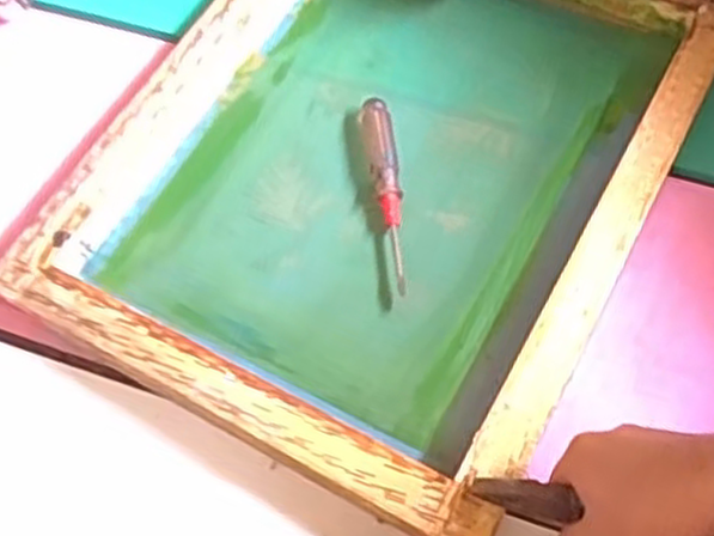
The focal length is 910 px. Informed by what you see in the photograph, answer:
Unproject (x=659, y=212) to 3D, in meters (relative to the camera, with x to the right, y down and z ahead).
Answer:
(0.213, -0.039, 0.630)

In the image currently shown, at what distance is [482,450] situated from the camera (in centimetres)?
54.7

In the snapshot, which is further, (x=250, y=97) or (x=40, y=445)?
(x=250, y=97)

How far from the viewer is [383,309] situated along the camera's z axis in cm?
62.6

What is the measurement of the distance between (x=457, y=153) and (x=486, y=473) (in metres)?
0.25

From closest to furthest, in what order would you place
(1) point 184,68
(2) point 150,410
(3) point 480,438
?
(3) point 480,438 < (2) point 150,410 < (1) point 184,68

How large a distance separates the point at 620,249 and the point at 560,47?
0.683 ft

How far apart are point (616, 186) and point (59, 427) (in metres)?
0.41

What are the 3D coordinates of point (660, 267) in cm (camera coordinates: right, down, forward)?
(20.8, 0.0, 61.4)

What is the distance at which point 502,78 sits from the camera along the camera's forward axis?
0.71m

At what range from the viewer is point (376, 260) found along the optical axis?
64.2 cm

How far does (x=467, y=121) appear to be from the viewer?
0.69 m

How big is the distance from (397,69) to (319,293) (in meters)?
0.20

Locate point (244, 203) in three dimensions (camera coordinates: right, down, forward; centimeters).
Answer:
(-8.2, -4.7, 68.0)

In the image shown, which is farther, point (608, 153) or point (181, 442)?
point (608, 153)

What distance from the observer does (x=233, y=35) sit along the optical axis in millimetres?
710

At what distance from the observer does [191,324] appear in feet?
2.07

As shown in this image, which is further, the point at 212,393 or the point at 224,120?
the point at 224,120

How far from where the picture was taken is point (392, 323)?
2.034 ft

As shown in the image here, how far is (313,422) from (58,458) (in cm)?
17.9

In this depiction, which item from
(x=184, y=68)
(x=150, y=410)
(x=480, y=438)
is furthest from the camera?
(x=184, y=68)

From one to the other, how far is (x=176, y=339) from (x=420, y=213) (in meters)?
0.19

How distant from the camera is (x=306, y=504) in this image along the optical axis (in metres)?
0.58
